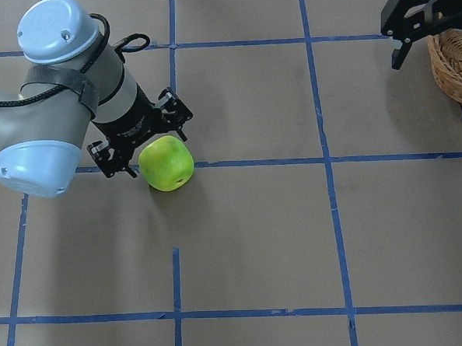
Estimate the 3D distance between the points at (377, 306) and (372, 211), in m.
0.146
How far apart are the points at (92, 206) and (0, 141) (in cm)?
35.1
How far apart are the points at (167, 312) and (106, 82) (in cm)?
36.5
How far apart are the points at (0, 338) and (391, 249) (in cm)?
58.9
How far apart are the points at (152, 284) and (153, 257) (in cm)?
4.1
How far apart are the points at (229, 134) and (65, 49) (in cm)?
43.2
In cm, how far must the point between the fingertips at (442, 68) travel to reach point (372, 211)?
33.5
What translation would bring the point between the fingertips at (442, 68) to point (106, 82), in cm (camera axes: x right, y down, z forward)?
-34.2, 0.8, 4.2
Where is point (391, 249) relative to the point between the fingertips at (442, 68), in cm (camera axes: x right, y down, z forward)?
5.9, 21.9, 26.1
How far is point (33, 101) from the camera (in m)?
0.526
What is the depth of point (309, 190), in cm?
85.5
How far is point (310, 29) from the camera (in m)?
0.986
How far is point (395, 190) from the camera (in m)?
0.844
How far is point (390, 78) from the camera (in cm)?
93.1
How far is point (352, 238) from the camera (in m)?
0.823
